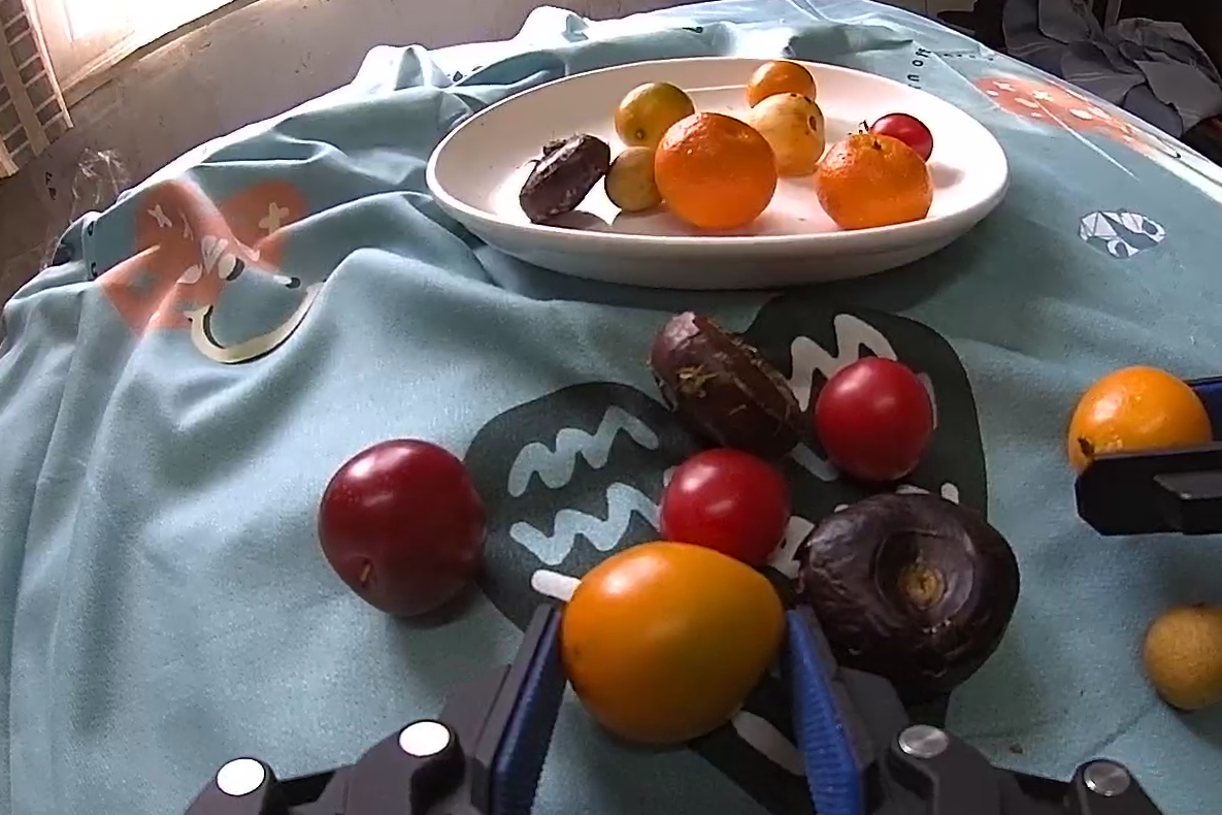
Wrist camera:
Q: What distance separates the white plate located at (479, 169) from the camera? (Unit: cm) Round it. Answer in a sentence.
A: In this image, the depth of the white plate located at (479, 169) is roughly 27 cm.
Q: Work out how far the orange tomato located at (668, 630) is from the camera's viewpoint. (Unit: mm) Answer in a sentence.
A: The camera is separated from the orange tomato located at (668, 630) by 103 mm.
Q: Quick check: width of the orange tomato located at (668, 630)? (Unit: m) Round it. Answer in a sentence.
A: To grasp the orange tomato located at (668, 630), the gripper must open about 0.04 m.
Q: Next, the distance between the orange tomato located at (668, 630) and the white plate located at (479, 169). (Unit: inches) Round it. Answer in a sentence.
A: Taking depth into account, the orange tomato located at (668, 630) and the white plate located at (479, 169) are 10 in apart.
